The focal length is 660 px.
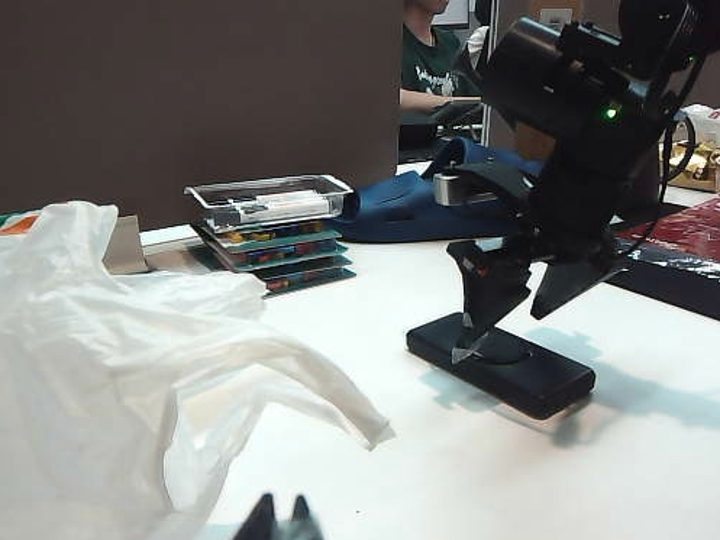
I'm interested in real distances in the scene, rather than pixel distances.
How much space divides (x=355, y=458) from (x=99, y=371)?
22.2 centimetres

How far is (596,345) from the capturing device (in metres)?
0.574

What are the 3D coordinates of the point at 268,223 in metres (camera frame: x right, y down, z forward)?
(-0.100, -0.051, 0.716)

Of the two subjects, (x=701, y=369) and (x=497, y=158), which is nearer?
(x=701, y=369)

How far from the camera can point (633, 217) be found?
922 mm

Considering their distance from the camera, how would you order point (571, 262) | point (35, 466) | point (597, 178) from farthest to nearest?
point (571, 262) → point (597, 178) → point (35, 466)

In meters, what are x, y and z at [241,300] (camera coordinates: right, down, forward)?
(-0.091, 0.023, 0.501)

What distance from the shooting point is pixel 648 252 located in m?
0.785

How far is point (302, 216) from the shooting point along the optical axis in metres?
0.731

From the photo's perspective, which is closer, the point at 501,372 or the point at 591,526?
the point at 591,526

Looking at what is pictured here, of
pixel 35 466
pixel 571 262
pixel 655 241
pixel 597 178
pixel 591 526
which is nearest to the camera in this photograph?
pixel 35 466

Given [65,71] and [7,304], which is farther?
[65,71]

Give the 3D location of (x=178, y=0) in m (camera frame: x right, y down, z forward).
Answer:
(-0.206, -0.307, 0.742)

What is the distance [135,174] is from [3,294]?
531 mm

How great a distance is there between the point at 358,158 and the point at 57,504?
75.9cm

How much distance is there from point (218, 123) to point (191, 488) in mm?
599

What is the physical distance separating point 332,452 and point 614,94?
0.927 feet

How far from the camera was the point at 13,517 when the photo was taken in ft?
0.832

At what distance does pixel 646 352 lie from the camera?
22.14 inches

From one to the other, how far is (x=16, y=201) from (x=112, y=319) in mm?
542

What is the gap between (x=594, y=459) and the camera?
426mm

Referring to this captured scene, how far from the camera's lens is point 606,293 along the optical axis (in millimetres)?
683

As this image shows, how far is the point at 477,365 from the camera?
504 mm
